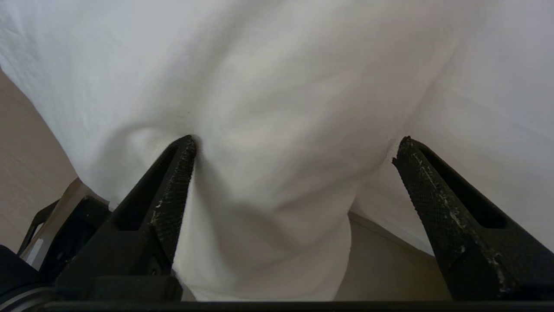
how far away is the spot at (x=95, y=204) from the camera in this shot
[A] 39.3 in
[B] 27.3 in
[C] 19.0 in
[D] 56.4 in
[B]
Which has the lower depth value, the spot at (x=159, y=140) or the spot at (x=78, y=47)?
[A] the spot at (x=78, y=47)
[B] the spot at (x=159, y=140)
[B]
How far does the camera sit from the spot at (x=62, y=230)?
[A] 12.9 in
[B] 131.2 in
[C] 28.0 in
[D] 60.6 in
[C]
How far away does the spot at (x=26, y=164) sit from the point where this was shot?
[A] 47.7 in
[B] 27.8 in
[A]
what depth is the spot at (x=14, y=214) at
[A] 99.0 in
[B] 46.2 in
[B]
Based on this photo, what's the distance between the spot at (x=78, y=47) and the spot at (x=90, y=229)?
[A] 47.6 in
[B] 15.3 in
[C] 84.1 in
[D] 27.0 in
[D]
